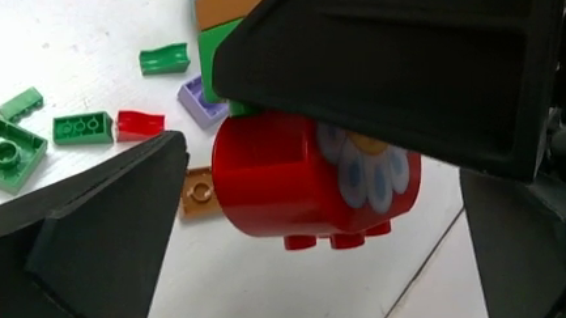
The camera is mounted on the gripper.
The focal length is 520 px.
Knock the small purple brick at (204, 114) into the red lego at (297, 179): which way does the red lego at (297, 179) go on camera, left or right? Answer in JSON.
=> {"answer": "right"}
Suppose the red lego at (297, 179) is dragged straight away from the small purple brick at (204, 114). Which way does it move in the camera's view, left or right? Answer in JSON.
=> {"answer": "right"}
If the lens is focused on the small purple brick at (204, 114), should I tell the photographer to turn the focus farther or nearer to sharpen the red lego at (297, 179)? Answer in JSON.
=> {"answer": "nearer"}
